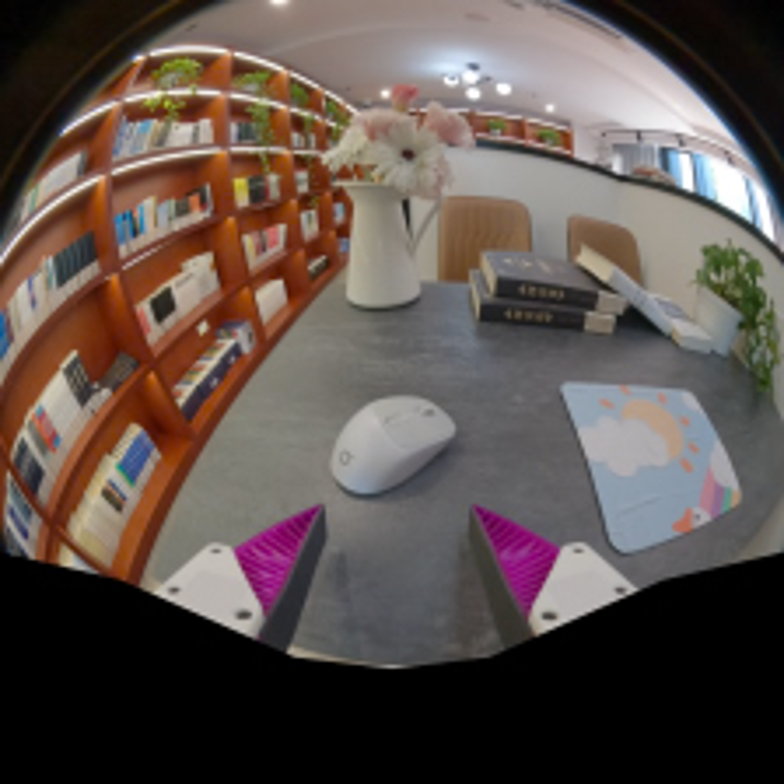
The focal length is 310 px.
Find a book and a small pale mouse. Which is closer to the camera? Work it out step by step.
Book: pixel (509, 274), depth ≈ 40.9 cm
Small pale mouse: pixel (386, 439), depth ≈ 22.0 cm
Comparison: 22.0 < 40.9
Closer to the camera: small pale mouse
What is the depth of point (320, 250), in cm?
288.7
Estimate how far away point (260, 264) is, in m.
1.772
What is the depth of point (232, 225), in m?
1.311
